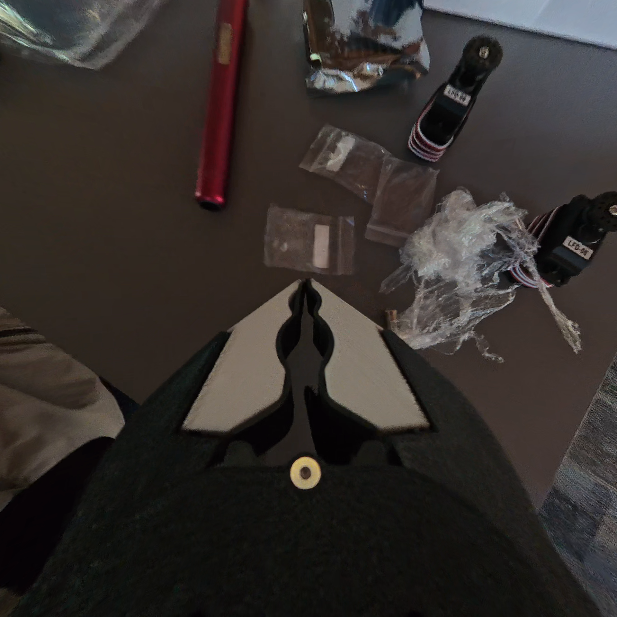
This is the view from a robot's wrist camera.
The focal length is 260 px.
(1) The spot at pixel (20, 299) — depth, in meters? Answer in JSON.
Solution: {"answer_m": 0.172}
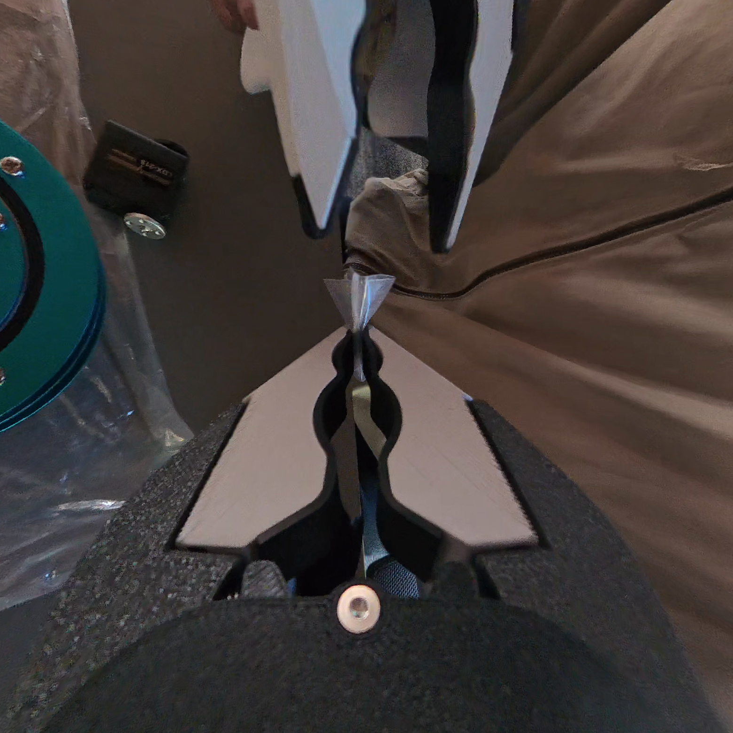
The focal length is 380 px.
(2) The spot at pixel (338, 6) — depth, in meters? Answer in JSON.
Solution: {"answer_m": 0.084}
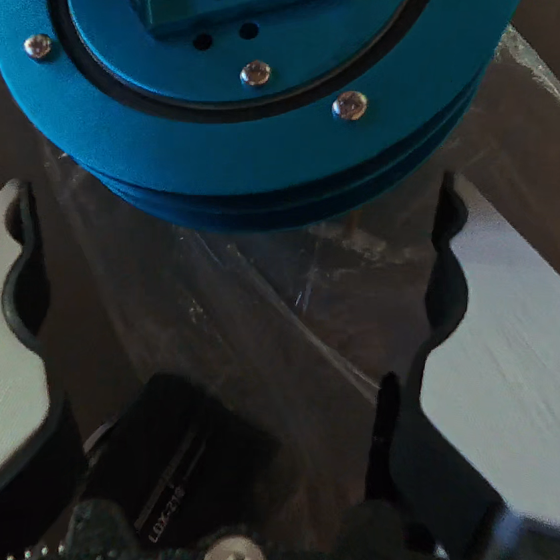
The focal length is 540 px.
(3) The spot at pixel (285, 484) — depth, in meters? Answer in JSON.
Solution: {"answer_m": 0.162}
